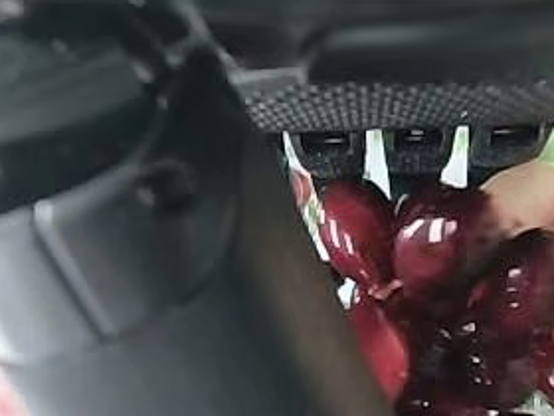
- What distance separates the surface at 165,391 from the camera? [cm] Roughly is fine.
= 6
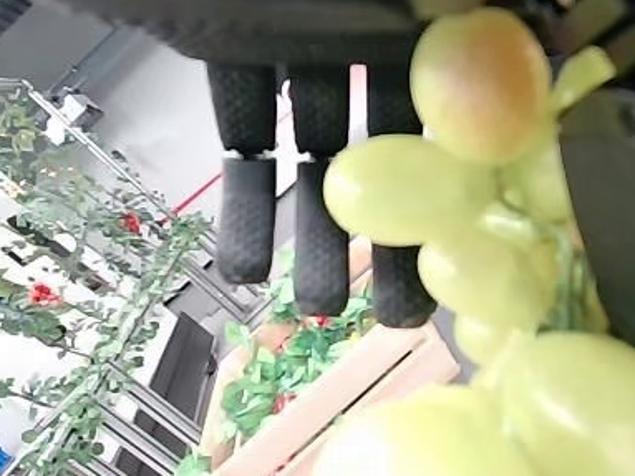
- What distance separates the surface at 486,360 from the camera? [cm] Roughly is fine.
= 9
